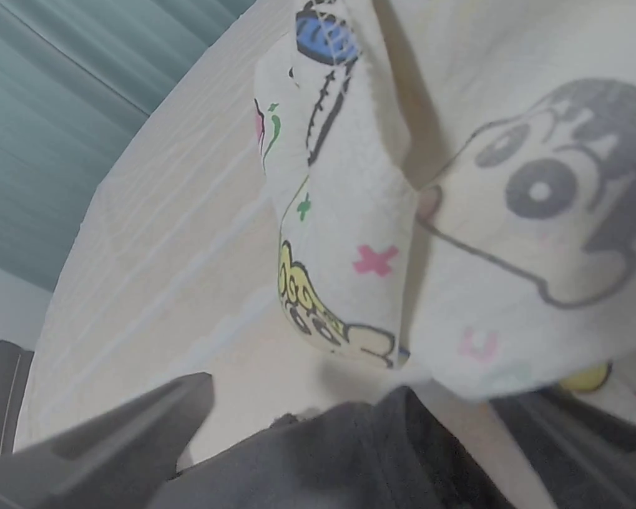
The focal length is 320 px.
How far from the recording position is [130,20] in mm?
1031

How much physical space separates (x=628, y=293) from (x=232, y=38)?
34.94 inches

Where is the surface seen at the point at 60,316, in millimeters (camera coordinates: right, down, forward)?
(-562, 150, 603)

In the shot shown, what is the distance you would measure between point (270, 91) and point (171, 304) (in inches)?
7.13

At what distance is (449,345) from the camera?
6.3 cm

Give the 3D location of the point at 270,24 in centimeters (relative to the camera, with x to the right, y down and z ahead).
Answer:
(-8.9, -39.7, 47.7)

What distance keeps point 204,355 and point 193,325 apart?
3.0 centimetres

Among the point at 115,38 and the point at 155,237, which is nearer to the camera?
the point at 155,237

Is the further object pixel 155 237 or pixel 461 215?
pixel 155 237

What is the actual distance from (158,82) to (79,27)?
436 mm

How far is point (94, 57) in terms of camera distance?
1.10m

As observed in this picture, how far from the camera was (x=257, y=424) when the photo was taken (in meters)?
0.14

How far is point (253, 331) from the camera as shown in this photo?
0.17m

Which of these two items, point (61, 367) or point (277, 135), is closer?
point (277, 135)

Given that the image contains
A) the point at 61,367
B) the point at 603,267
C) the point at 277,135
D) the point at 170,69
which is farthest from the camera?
the point at 170,69

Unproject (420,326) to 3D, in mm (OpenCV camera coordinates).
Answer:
(22, 16, 67)

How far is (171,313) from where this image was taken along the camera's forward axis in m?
0.24

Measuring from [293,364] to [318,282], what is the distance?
0.273 ft

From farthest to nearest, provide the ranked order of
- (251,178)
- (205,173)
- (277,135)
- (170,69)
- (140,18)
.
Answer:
(170,69) → (140,18) → (205,173) → (251,178) → (277,135)

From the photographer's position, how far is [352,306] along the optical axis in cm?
6.3

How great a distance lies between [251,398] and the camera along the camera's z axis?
0.481 feet

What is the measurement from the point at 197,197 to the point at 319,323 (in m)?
0.26

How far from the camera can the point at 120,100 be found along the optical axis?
1.27 metres
